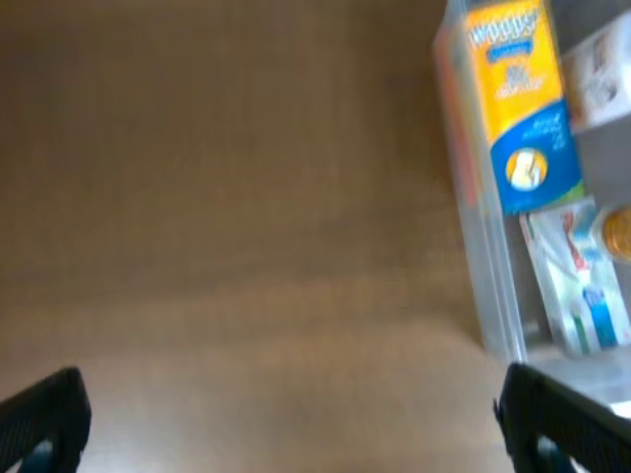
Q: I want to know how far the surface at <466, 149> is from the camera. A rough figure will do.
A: 13 in, roughly.
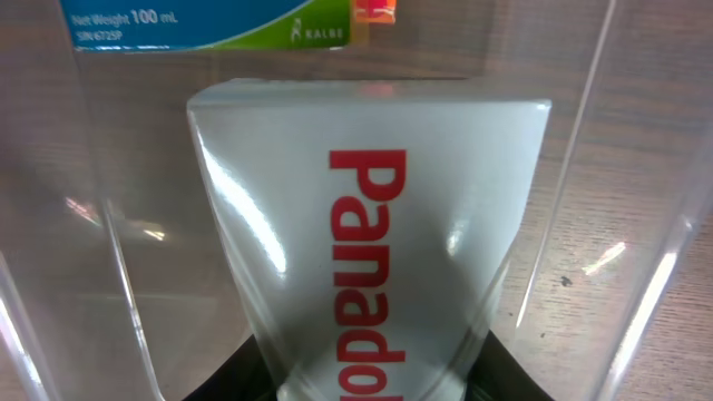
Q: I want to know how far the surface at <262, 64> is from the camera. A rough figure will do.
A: 6 in, roughly.
